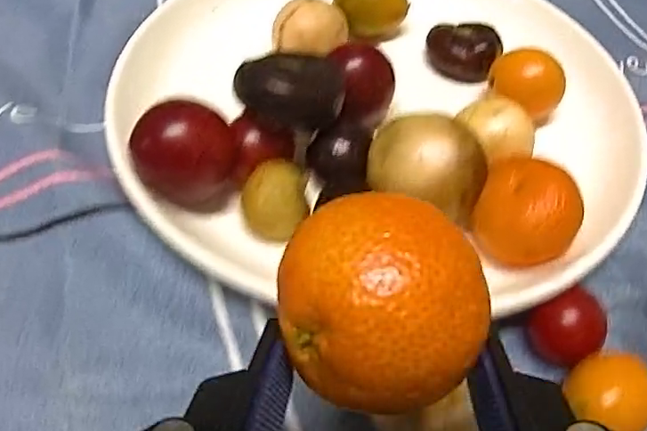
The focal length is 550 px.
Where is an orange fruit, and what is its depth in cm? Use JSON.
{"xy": [384, 300], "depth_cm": 9.3}
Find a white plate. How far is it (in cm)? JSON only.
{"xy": [187, 51], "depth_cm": 26.9}
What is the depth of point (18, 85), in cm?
25.5
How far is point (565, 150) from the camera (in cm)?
26.5
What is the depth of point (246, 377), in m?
0.094
